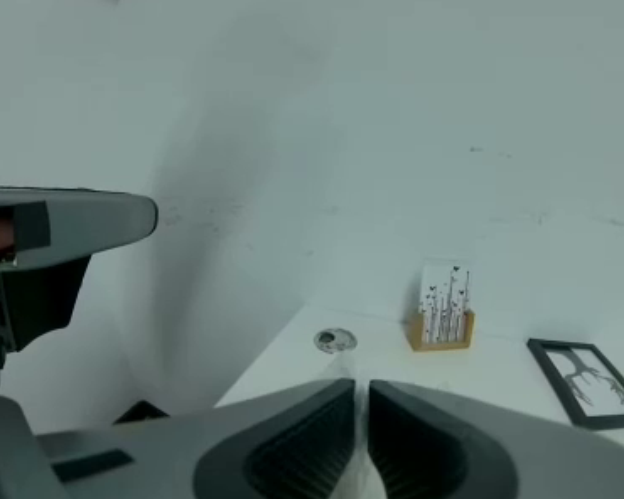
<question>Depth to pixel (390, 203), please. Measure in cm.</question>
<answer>About 37.9 centimeters from the camera.</answer>
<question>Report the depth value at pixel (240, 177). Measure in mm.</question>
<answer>It's about 473 millimeters away.</answer>
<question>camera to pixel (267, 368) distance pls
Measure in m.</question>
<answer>Its depth is about 0.328 meters.</answer>
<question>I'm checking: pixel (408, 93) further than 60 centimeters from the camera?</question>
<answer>No.</answer>
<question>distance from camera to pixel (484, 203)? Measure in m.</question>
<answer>The camera is 0.319 meters from pixel (484, 203).</answer>
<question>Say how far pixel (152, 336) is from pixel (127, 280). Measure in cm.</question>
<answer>It comes to 17.2 centimeters.</answer>
